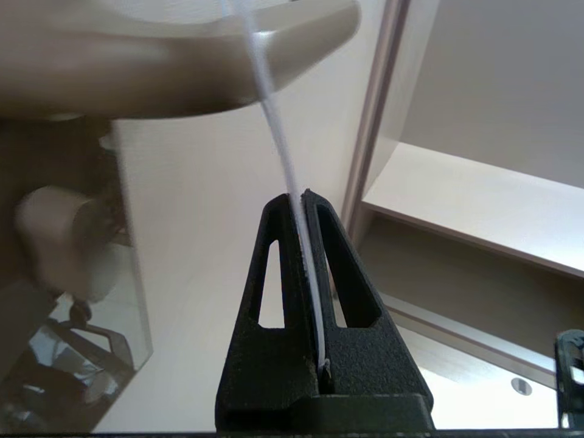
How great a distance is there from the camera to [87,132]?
144mm

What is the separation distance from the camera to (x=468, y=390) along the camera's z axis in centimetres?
110.1

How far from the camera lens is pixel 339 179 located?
35.22 inches

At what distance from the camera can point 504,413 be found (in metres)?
1.05

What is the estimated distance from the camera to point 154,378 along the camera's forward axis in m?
0.26

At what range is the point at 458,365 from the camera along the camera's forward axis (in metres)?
1.15

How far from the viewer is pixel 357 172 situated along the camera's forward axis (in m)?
1.02

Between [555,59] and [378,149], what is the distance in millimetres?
480

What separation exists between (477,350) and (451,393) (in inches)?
5.74

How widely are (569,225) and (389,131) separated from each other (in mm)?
517

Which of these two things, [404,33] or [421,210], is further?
[421,210]

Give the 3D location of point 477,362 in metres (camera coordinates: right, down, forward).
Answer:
(0.522, 0.406, 1.153)

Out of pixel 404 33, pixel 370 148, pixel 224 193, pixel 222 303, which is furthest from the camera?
pixel 370 148

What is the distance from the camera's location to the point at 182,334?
0.29m

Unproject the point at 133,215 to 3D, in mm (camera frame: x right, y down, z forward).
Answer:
(-79, -2, 192)

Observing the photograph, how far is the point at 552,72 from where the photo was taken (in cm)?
104.2

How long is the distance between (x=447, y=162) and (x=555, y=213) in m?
0.31

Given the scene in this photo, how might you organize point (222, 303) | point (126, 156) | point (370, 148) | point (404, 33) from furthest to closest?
point (370, 148)
point (404, 33)
point (222, 303)
point (126, 156)

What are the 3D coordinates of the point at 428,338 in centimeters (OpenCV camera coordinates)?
(40.6, 35.8, 121.3)

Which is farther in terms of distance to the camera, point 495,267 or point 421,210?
point 495,267

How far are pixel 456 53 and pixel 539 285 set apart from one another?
75.0 centimetres

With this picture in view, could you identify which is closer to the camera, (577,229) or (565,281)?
(577,229)

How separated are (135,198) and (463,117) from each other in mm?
1174
